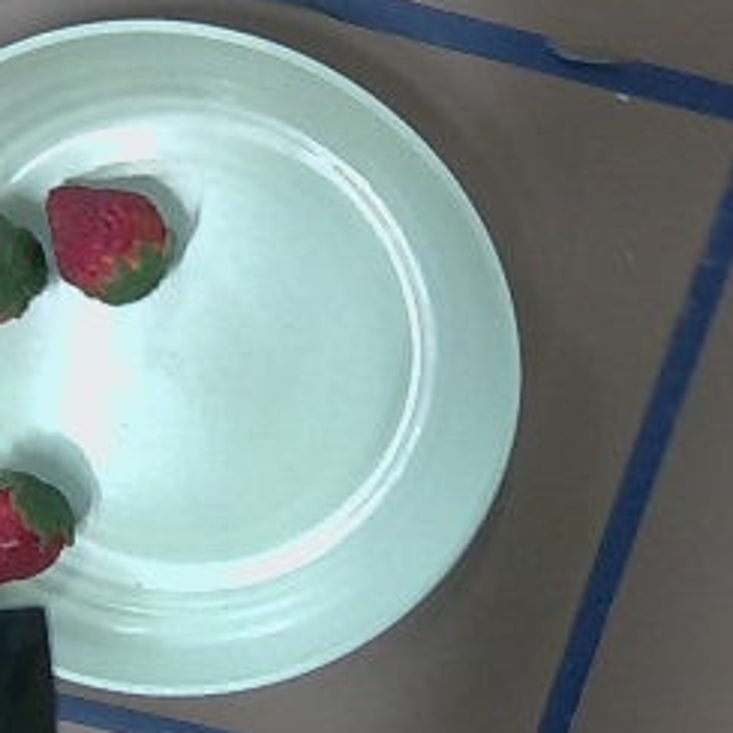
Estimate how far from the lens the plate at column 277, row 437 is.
Its depth is about 0.416 m.
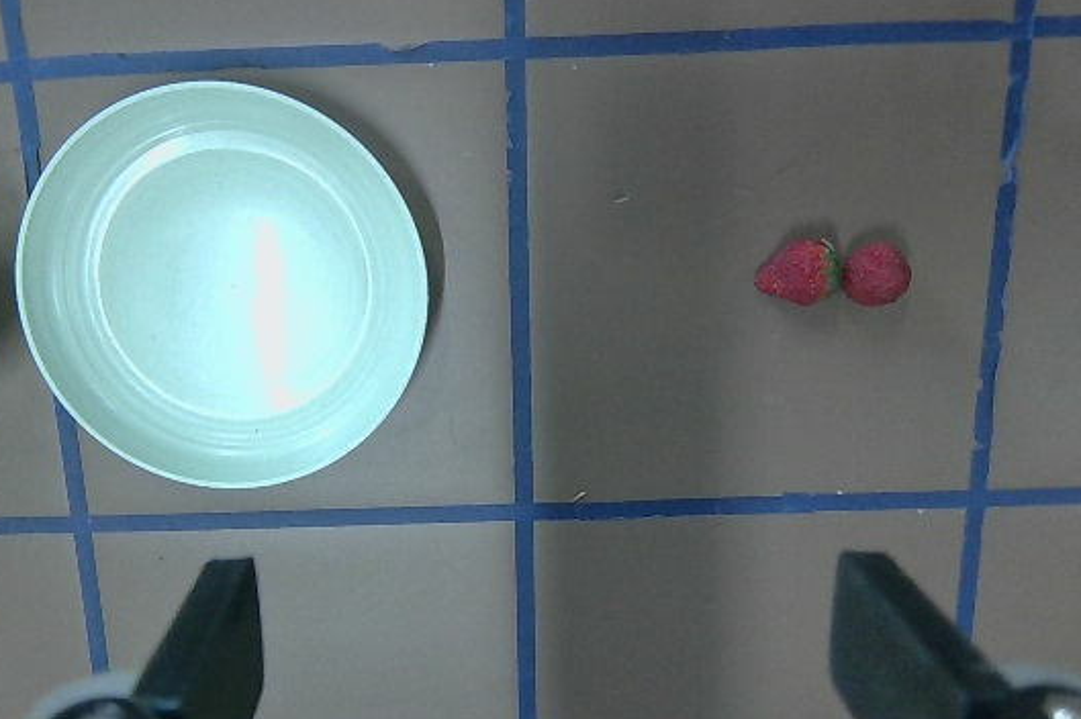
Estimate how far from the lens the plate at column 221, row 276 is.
Its depth is about 0.479 m.
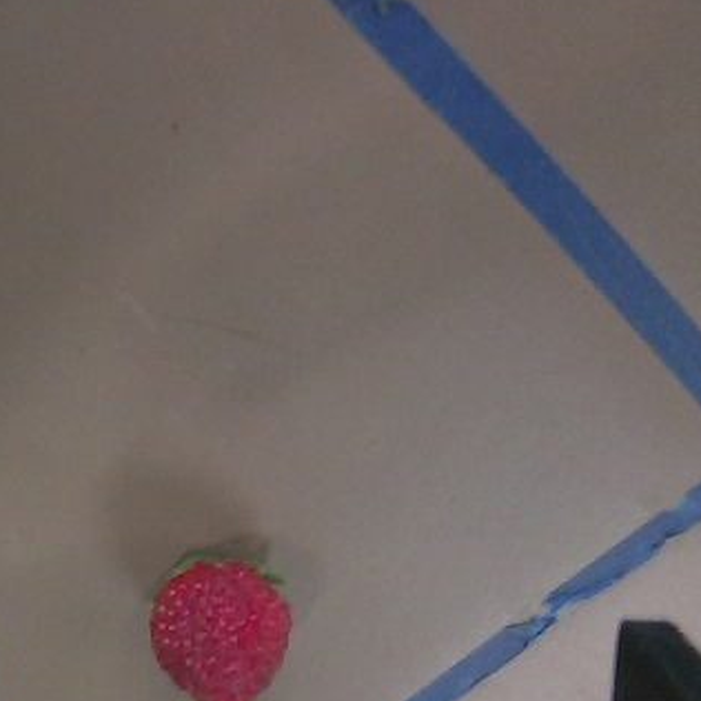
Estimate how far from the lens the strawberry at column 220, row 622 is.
Its depth is about 0.218 m.
